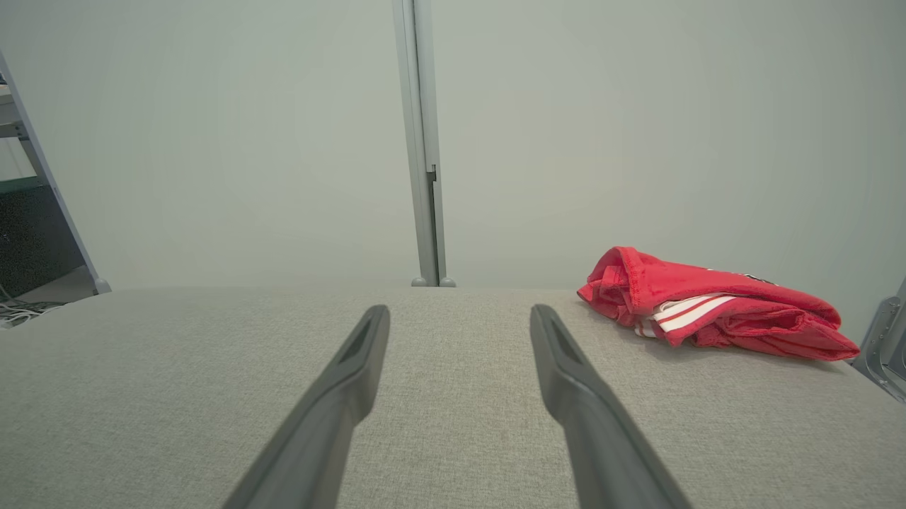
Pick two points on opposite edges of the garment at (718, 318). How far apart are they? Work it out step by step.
Real size ≈ 7.2 cm
Edges: (712, 345), (730, 273)
Size in the image = √((730 − 712)² + (345 − 273)²) = 74 px
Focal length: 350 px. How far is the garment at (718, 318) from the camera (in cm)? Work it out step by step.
Distance from the camera = focal length × real size / size in the image = 350 × 7.2 / 74 = 34.1 cm
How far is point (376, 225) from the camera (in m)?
0.828
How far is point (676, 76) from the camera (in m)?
0.609
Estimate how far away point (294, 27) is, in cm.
67.7
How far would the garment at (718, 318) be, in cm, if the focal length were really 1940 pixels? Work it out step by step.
Distance from the camera = focal length × real size / size in the image = 1940 × 7.2 / 74 = 188.8 cm
